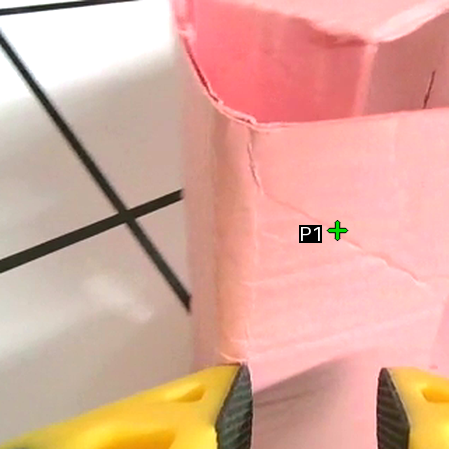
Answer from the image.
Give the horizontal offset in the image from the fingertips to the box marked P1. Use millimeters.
Right: 3 mm.
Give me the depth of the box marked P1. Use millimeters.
Approximately 83 mm.
